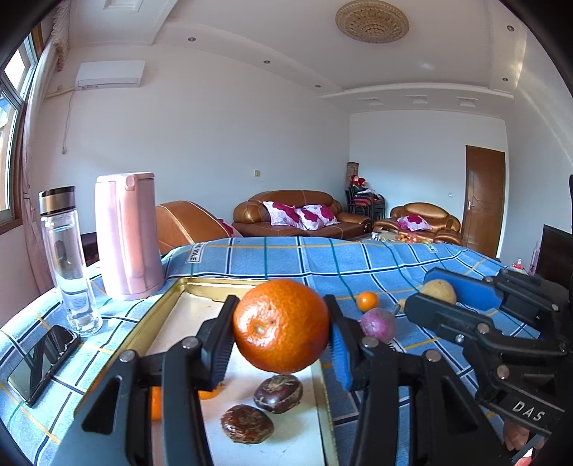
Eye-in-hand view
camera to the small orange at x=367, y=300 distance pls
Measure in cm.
Approximately 32.3 centimeters.

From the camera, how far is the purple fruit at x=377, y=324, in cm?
It's 24.0 centimeters away.

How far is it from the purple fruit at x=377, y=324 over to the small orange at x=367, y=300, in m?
They're about 0.086 meters apart.

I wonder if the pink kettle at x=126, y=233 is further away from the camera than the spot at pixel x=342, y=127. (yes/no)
no

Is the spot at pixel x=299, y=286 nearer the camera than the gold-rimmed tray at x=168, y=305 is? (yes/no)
yes

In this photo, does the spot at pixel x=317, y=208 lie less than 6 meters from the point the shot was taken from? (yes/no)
yes

